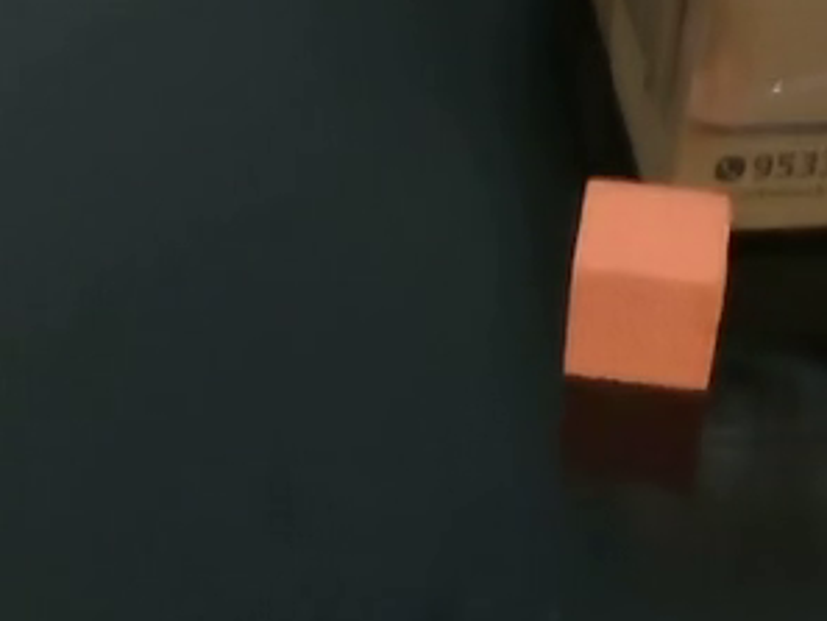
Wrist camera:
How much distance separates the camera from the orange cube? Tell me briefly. From the lens, the orange cube is about 16.3 inches away.
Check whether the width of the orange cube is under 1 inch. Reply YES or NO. NO
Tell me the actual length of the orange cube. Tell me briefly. In real life, the orange cube is about 3.0 inches long.
